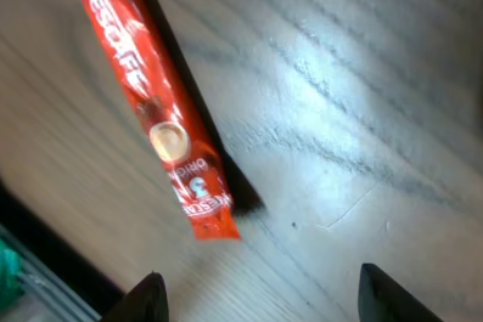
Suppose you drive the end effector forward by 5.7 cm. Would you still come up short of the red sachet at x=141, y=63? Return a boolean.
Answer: True
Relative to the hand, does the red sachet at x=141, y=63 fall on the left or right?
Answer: left
